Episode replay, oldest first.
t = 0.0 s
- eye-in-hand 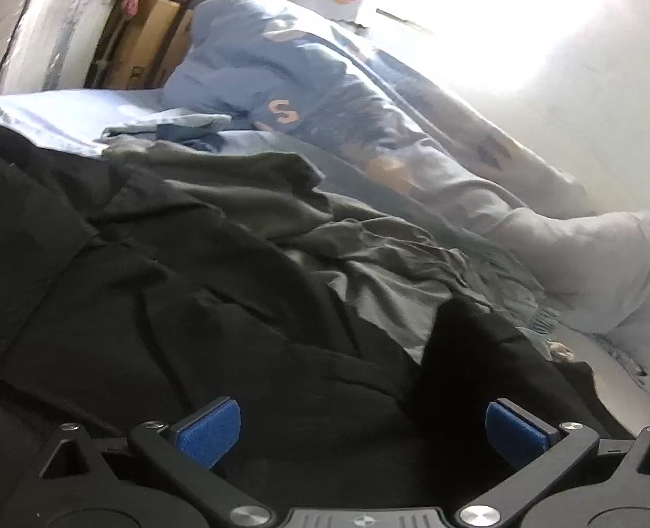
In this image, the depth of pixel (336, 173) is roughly 0.625 meters.
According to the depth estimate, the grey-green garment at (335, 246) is 0.387 meters from the camera.
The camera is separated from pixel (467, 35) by 1.138 meters.
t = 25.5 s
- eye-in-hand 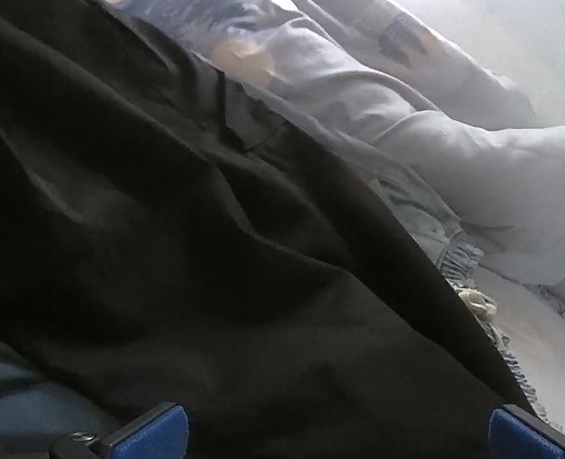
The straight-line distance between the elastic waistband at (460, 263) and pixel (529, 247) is 0.256 meters.
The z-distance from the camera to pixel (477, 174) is 0.610 meters.
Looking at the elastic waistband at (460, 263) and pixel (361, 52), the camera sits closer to the elastic waistband at (460, 263).
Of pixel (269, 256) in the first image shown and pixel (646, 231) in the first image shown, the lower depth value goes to pixel (269, 256) in the first image shown.
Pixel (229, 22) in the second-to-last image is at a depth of 0.753 meters.
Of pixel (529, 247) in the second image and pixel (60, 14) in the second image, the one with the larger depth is pixel (529, 247) in the second image.
